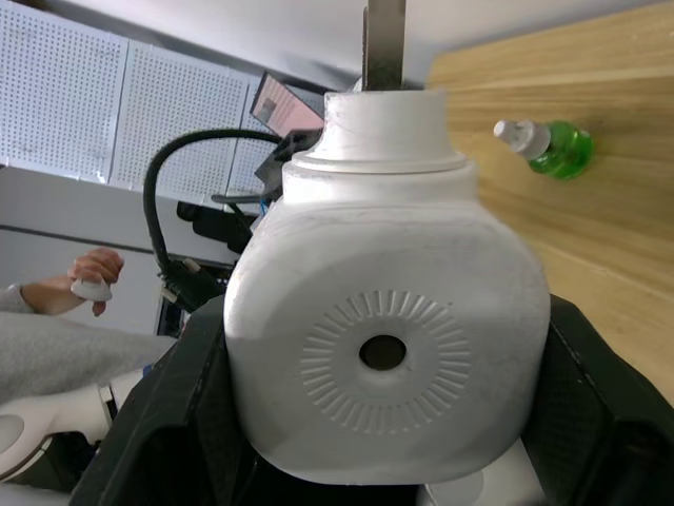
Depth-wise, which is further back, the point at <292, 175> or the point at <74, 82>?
point at <74, 82>

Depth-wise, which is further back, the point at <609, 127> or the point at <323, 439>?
point at <609, 127>

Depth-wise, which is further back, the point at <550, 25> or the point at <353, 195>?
point at <550, 25>

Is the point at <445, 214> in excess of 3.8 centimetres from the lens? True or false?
true

